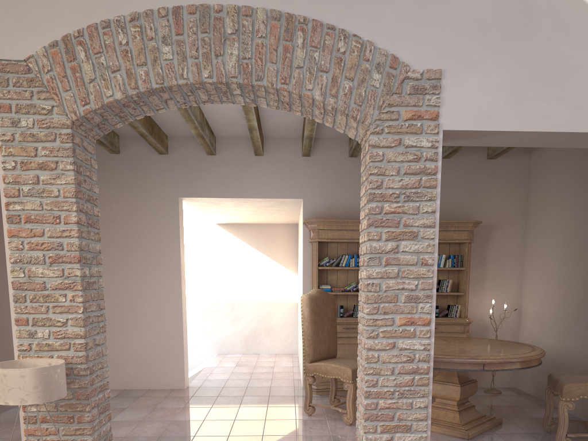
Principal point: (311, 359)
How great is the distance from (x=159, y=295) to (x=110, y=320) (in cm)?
65

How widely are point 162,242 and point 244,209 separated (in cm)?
141

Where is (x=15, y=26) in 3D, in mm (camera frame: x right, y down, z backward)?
(-1700, -1913, -2985)

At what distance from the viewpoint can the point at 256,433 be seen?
453 centimetres

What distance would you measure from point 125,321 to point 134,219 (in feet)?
3.90

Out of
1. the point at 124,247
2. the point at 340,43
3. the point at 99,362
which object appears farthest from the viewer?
the point at 124,247

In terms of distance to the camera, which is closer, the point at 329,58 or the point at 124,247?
the point at 329,58

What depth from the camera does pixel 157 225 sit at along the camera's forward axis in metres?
5.99

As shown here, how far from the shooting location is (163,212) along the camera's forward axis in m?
5.97

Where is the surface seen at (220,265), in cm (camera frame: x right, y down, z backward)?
(-157, -163, -895)

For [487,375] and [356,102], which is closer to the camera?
[356,102]

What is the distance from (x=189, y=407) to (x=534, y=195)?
179 inches

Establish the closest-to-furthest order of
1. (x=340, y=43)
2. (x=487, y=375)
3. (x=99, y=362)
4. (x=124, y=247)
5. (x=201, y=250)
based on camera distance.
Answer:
1. (x=340, y=43)
2. (x=99, y=362)
3. (x=124, y=247)
4. (x=487, y=375)
5. (x=201, y=250)

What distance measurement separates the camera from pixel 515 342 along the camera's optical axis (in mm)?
4942

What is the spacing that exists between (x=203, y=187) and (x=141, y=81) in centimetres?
293

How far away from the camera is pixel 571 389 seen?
4013 mm

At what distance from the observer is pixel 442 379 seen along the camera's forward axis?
4705mm

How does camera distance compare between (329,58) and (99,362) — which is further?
(99,362)

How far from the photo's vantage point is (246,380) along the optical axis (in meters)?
6.84

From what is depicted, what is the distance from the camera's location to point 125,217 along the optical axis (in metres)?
5.96

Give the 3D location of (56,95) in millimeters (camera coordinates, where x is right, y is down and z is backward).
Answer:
(-1490, -1545, -3040)

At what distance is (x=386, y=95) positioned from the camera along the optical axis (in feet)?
10.2

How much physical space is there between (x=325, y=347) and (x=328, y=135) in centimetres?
246
